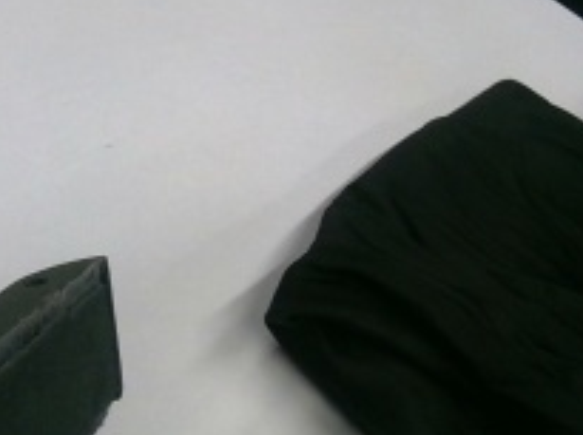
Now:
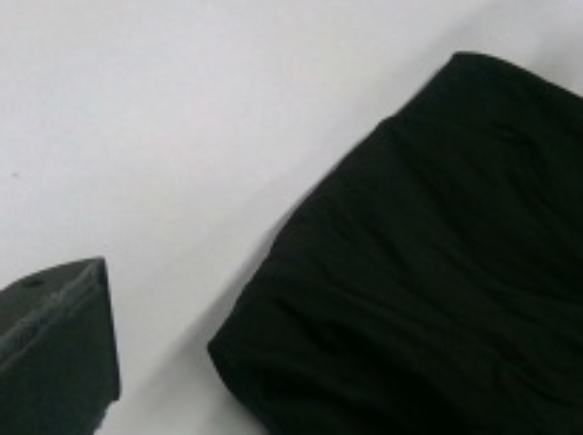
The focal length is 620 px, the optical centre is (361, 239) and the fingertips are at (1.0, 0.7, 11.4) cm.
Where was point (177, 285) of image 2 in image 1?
[237, 249]
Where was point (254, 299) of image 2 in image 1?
[313, 264]
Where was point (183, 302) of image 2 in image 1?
[242, 266]
